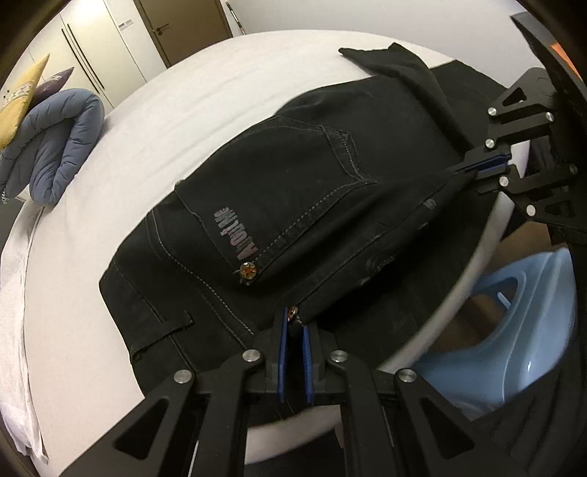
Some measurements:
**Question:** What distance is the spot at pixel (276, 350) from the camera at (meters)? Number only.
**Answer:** 0.084

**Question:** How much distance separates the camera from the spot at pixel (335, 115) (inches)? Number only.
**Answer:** 8.2

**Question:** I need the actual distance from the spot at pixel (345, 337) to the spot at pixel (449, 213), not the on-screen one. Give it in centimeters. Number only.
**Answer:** 12.8

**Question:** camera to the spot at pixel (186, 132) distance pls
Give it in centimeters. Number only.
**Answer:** 32.8

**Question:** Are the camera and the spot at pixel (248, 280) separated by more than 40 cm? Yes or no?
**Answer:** No.

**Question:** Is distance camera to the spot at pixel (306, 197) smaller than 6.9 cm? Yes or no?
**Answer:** No.

